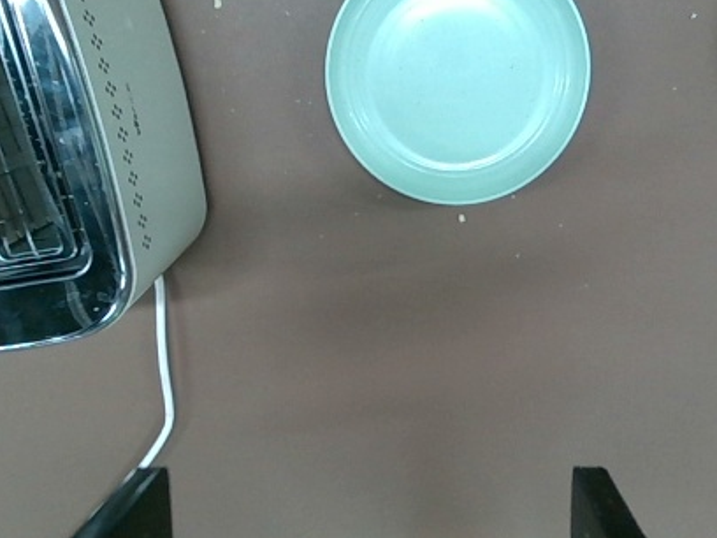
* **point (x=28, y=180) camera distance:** 16in
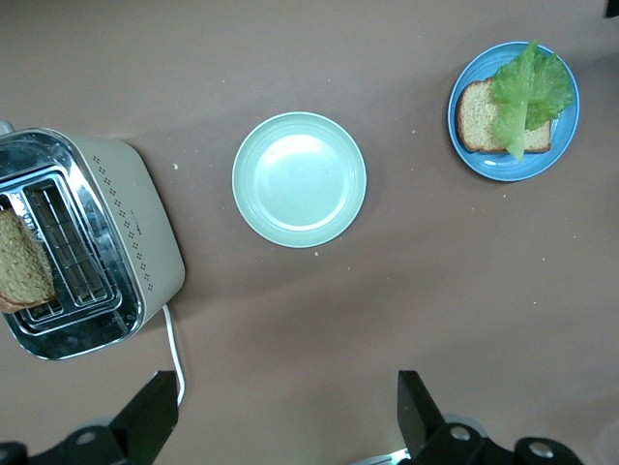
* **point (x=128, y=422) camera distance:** 4in
